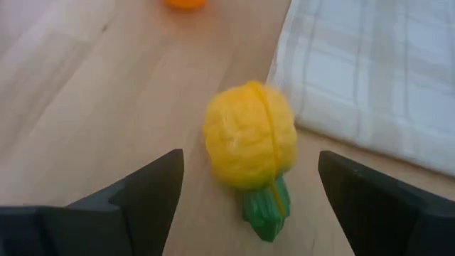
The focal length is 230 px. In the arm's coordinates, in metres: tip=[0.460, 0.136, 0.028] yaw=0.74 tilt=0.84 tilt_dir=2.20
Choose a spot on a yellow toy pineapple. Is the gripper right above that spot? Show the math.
Yellow toy pineapple: pixel (250, 139)
Going straight down, the gripper lands at: (248, 165)
Offset right in the picture ≈ 0.000 m
Offset up in the picture ≈ 0.010 m
Picture right, in the arm's axes = (cos(yaw), sin(yaw)) = (cos(0.74), sin(0.74)) = (0.738, 0.674)
Picture up, in the arm's axes = (-sin(yaw), cos(yaw)) = (-0.674, 0.738)
Move = offset right × picture right + offset up × picture up = 0.000 × (0.738, 0.674) + 0.010 × (-0.674, 0.738) = (-0.007, 0.007) m
Goal = tip + move = (0.460, 0.136) + (-0.007, 0.007) = (0.453, 0.143) m
Length of the move = √((-0.007)² + 0.007²) = 0.010 m
Lined up (within 0.02 m)? 0.010 < 0.02, so yes
